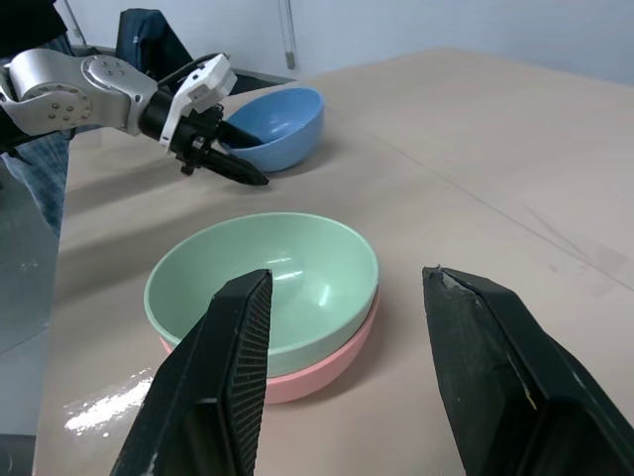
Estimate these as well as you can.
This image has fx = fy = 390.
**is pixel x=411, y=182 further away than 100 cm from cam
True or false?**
false

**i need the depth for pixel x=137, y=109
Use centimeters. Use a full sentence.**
The camera sees pixel x=137, y=109 at a depth of 38.4 cm.

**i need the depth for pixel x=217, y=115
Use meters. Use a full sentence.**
The distance between the lens and pixel x=217, y=115 is 0.399 m.

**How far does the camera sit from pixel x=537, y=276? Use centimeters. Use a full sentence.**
In camera coordinates, pixel x=537, y=276 has a depth of 29.5 cm.

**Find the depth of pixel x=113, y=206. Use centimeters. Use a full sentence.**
Pixel x=113, y=206 sits 46.0 cm from the camera.

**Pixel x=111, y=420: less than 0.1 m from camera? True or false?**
false

